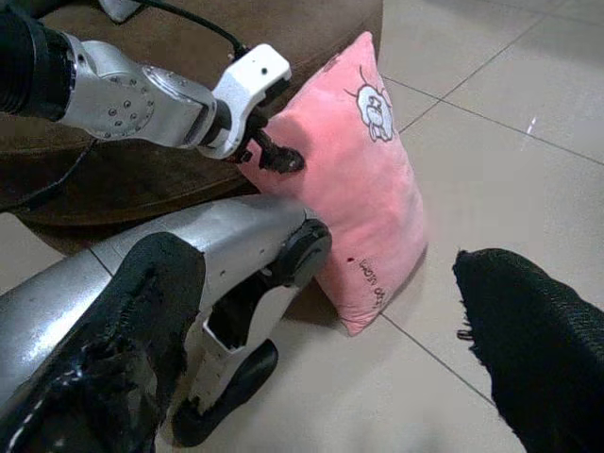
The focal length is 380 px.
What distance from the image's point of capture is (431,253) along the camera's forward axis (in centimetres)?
70.1

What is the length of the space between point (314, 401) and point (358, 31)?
55.3 cm

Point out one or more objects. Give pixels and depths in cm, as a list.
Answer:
- pillow (360, 179): 47.2 cm

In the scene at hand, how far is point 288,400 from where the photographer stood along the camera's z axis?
1.937 feet

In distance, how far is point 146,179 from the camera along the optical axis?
468mm

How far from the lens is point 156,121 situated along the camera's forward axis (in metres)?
0.293

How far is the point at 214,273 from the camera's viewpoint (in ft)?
1.073

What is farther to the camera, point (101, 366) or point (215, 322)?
point (215, 322)

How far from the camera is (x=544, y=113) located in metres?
0.872

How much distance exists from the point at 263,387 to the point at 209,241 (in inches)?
14.85

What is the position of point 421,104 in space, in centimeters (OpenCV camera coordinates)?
(29.8, -29.4, 93.3)

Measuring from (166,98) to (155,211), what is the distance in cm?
25.8

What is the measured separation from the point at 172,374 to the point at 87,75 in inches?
8.99

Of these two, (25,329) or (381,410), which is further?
(381,410)

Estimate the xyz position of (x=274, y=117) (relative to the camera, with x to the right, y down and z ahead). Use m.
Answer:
(-0.029, -0.122, 0.437)

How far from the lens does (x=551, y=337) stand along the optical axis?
69 millimetres

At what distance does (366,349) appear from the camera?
0.624m

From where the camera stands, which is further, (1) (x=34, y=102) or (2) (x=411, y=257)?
(2) (x=411, y=257)
